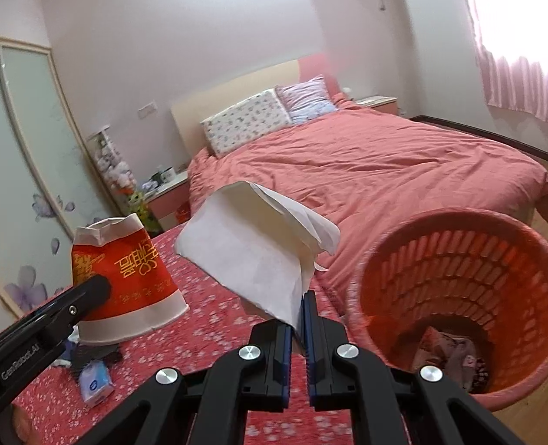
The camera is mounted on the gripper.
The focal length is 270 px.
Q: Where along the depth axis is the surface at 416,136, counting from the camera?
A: Close to 1166 mm.
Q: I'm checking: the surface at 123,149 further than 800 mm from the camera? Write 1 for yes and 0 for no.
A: 1
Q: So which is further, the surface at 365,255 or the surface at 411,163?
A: The surface at 411,163 is the more distant one.
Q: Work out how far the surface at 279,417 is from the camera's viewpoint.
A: About 176 mm from the camera.
